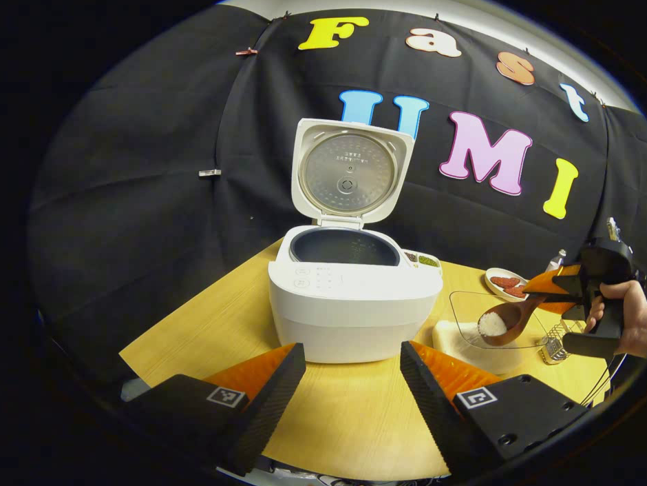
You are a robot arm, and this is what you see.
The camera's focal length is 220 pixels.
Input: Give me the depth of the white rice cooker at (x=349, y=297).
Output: About 222 millimeters.
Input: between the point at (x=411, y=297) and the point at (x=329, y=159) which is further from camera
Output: I think the point at (x=329, y=159).
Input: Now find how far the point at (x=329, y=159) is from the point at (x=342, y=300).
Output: It comes to 325 millimeters.
